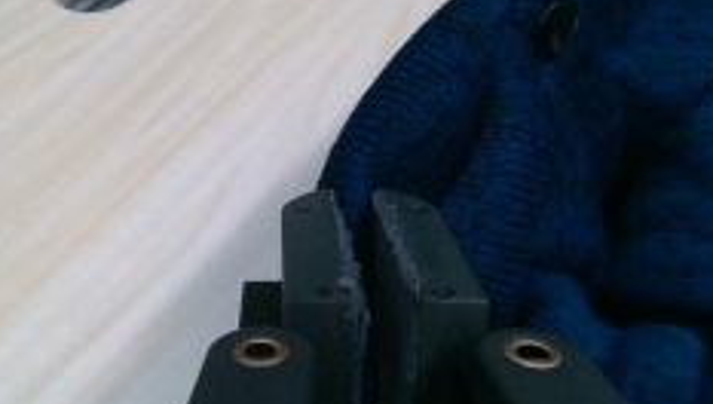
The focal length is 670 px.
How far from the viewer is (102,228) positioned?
26.4 centimetres

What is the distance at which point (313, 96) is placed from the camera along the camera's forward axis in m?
0.305

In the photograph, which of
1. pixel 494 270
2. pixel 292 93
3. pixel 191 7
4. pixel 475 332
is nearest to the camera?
pixel 475 332

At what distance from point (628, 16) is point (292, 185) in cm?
15.7

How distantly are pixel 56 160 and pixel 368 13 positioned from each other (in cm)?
16.7

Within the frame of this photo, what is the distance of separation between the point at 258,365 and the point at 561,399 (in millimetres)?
30

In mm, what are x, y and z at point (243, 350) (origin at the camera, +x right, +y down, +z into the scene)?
(-12, 16, 70)

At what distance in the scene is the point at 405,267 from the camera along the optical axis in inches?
3.19

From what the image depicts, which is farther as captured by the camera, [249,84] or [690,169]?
[249,84]

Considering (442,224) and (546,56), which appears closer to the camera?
(442,224)

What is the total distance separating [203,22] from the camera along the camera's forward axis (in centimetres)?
33.1

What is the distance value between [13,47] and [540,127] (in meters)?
0.287

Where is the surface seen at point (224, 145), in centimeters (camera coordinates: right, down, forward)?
(-5.8, -2.5, 28.9)

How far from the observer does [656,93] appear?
0.156 meters

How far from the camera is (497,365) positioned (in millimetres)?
69

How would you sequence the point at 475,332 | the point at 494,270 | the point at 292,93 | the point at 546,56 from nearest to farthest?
1. the point at 475,332
2. the point at 494,270
3. the point at 546,56
4. the point at 292,93

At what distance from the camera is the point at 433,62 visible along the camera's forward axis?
10.5 centimetres

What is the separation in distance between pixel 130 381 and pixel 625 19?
19.1cm

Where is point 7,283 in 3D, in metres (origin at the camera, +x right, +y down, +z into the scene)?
(-0.137, 0.032, 0.249)

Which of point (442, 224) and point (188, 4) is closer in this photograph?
point (442, 224)

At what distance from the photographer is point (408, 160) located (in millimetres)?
103

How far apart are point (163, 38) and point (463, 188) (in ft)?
0.857

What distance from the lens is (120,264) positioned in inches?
10.04
